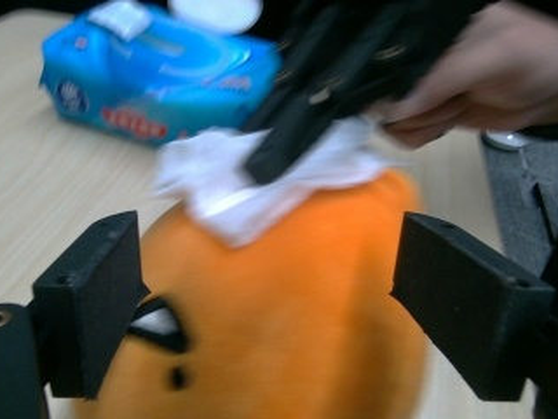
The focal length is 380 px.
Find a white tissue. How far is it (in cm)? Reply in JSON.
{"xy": [236, 206], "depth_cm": 13.3}
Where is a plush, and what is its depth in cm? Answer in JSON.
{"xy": [307, 344], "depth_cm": 11.7}
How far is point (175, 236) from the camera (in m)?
0.138
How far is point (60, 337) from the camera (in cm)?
6.7
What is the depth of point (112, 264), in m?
0.079
